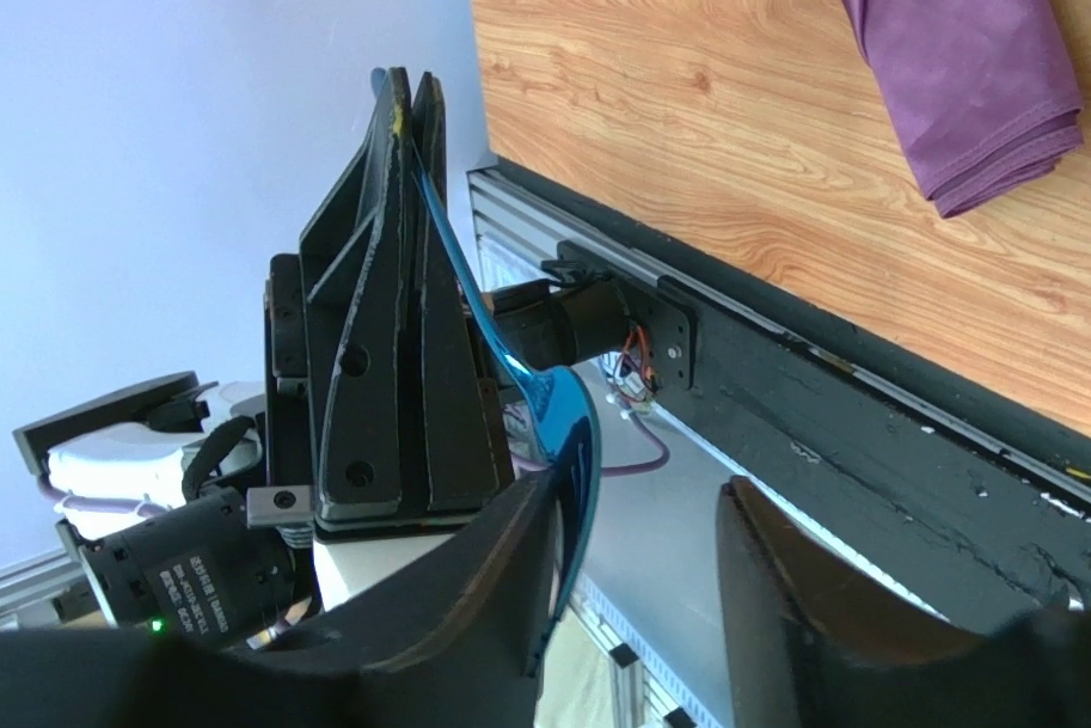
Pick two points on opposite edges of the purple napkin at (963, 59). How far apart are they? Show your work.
Physical size: about 8.2 cm
Endpoints: (881, 91), (1056, 24)
Apparent size = sqrt((1056 - 881)^2 + (91 - 24)^2) = 187 px
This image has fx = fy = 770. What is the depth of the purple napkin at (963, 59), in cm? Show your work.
Depth = focal length * physical size / apparent size = 770 * 8.2 / 187 = 33.8 cm
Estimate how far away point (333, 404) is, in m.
0.218
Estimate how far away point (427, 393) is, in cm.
22.9
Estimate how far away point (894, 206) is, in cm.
40.3
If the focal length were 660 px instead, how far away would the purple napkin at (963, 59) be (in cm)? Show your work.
Depth = focal length * physical size / apparent size = 660 * 8.2 / 187 = 28.9 cm
